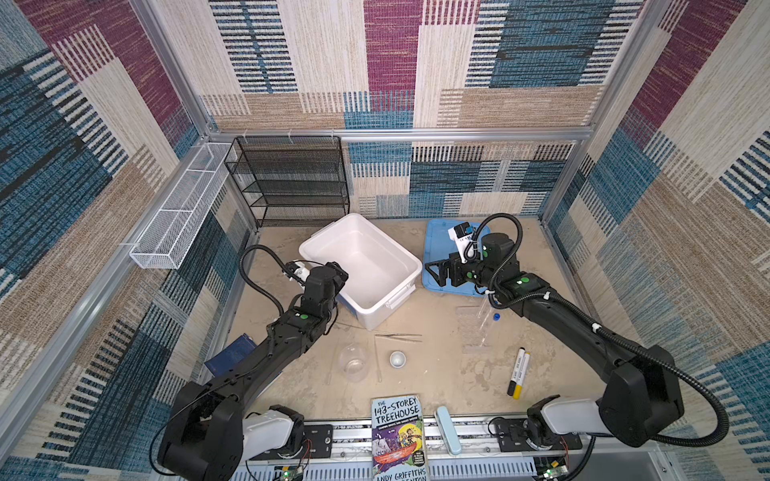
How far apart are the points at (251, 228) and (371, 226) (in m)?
0.574
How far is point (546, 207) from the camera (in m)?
1.230
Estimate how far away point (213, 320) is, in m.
0.972
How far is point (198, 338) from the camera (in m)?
0.895
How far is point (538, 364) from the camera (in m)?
0.868
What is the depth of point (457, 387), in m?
0.828
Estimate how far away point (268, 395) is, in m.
0.817
